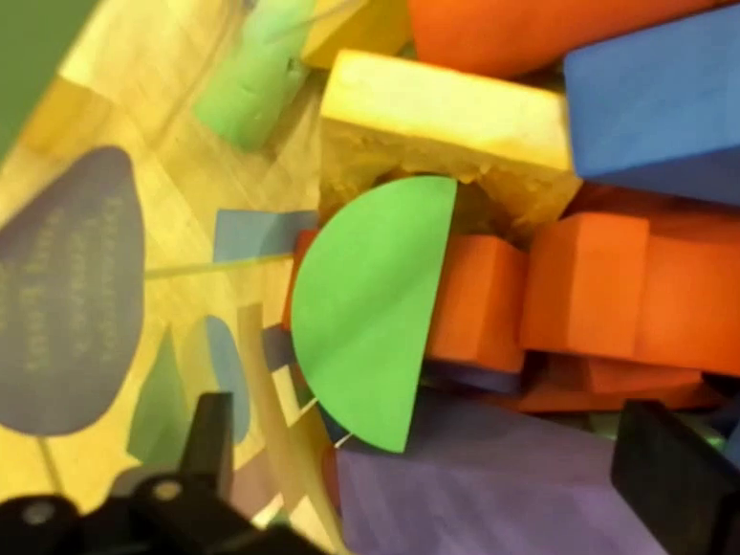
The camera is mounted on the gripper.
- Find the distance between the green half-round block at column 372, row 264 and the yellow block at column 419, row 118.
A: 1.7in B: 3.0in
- A: 1.7in
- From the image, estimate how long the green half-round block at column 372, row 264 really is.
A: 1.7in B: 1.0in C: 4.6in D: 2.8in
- D: 2.8in
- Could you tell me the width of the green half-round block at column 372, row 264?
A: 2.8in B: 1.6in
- B: 1.6in
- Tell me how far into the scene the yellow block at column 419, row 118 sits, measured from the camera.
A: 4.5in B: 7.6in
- B: 7.6in
